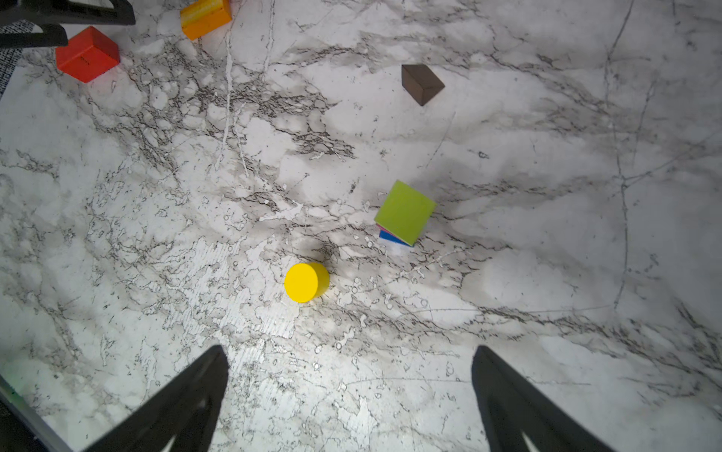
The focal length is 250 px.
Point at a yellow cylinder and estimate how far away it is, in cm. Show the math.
Position in the image: (307, 277)
Edge pixels: (298, 263), (314, 297)
Size in the image = sqrt((314 - 298)^2 + (297 - 263)^2) = 38 px
Actual size ≈ 2.9 cm
Depth = focal length * actual size / size in the image = 250 * 2.9 / 38 = 19.1 cm
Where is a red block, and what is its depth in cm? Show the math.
Position in the image: (88, 57)
Edge pixels: (63, 71), (111, 40)
Size in the image = sqrt((111 - 63)^2 + (71 - 40)^2) = 57 px
Actual size ≈ 6.9 cm
Depth = focal length * actual size / size in the image = 250 * 6.9 / 57 = 30.3 cm
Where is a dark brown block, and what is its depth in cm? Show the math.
Position in the image: (422, 83)
Edge pixels: (404, 64), (433, 96)
Size in the image = sqrt((433 - 404)^2 + (96 - 64)^2) = 43 px
Actual size ≈ 3.5 cm
Depth = focal length * actual size / size in the image = 250 * 3.5 / 43 = 20.3 cm
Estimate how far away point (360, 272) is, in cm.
22.6
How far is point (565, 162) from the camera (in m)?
0.20
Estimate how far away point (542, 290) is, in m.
0.19
